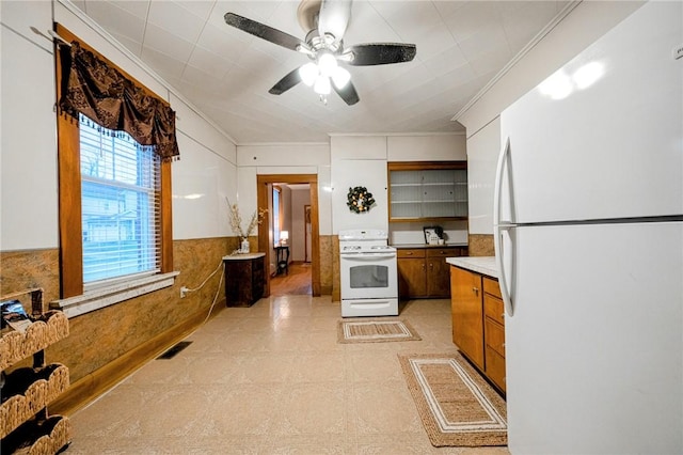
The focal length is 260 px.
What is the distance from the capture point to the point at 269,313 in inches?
143

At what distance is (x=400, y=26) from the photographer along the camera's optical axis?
1879 mm

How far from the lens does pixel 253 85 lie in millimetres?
2654

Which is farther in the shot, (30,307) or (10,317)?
(30,307)

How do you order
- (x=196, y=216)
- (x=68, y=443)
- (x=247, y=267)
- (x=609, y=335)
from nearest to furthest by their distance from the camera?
(x=609, y=335) → (x=68, y=443) → (x=196, y=216) → (x=247, y=267)

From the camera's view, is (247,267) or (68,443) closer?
(68,443)

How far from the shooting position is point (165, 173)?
2.59m

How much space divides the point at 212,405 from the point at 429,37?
10.1 feet

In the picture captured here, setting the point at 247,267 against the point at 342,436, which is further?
the point at 247,267

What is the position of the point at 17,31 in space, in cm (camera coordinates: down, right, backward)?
(-105, -173, -138)

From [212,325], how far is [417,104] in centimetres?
368

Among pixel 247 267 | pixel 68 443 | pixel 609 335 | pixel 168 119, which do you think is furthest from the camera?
pixel 247 267

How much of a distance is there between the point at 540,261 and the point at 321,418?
148 cm

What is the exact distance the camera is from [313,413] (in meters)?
1.62

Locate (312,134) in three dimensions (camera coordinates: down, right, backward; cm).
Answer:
(-149, -47, -412)

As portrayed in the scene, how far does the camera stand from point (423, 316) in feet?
11.0

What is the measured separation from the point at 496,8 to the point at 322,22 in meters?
1.21

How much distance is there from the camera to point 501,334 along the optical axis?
165cm

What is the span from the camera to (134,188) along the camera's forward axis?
2260mm

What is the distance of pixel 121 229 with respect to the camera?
2125 millimetres

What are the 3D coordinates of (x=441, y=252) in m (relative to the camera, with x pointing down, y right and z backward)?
(0.40, 1.59, -4.12)

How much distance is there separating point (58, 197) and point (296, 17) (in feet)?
6.17

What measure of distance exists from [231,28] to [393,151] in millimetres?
2892
